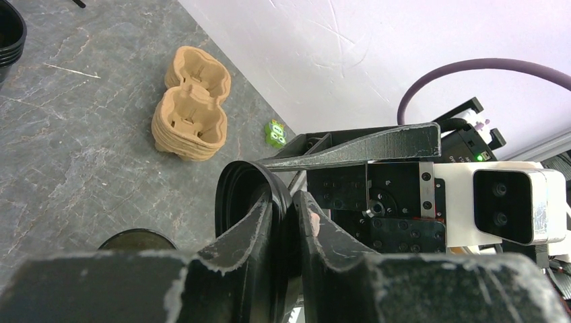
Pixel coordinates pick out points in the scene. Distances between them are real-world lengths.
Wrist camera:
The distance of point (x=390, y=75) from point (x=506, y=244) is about 567 millimetres.
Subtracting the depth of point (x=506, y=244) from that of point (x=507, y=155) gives 513 millimetres.
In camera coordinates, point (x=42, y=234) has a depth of 314 millimetres.
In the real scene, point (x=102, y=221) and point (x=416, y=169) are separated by 366 millimetres, point to point.
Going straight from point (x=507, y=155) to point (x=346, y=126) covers 390 millimetres.
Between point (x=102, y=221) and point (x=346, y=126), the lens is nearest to point (x=102, y=221).
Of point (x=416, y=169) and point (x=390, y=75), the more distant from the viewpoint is point (x=390, y=75).
